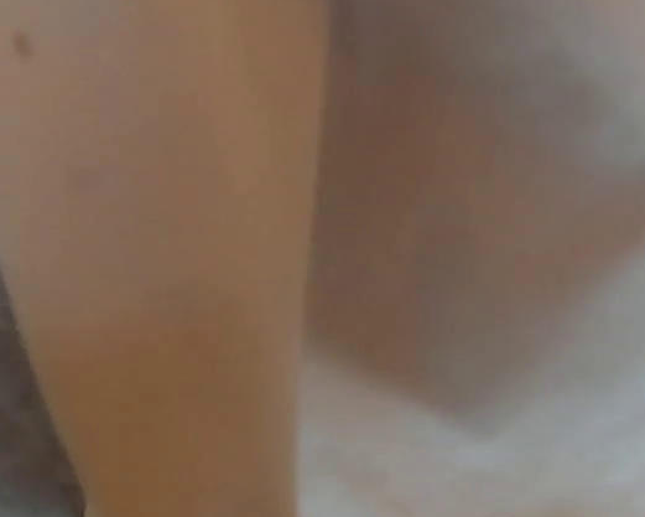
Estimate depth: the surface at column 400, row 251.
Close to 10.0 centimeters.
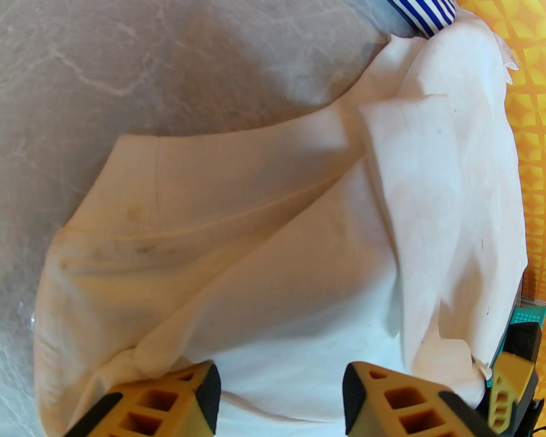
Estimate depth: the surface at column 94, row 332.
Close to 7.1 centimeters.
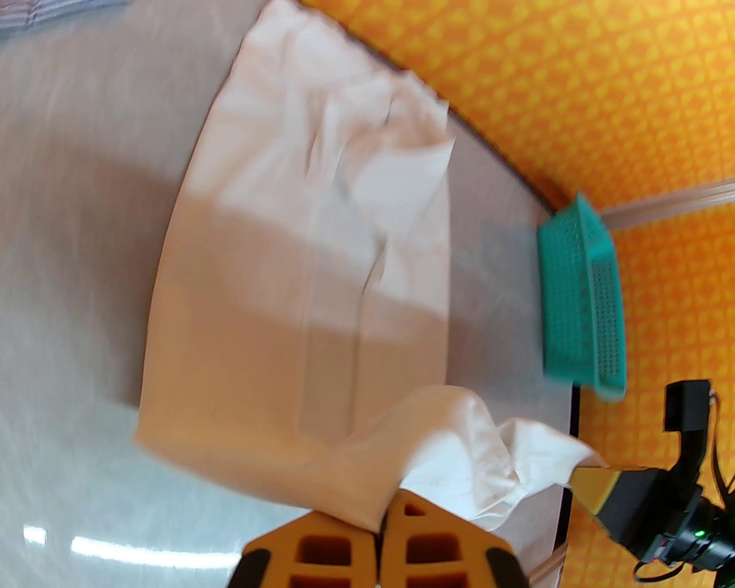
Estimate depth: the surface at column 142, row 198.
Close to 22.8 centimeters.
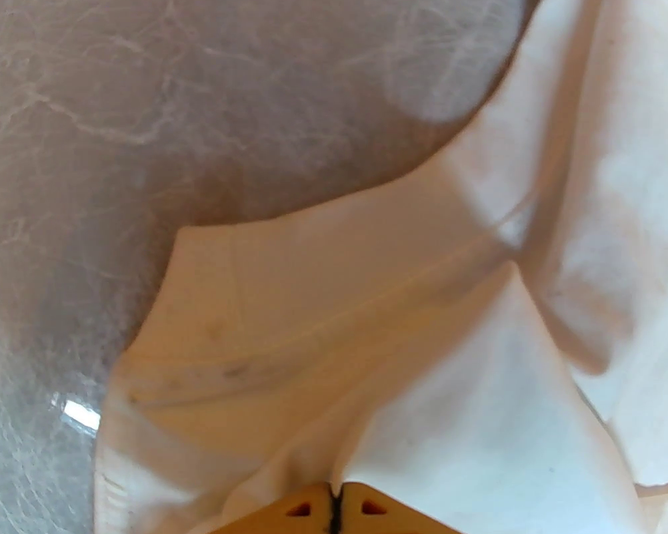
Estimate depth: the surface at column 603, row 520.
Close to 14.0 centimeters.
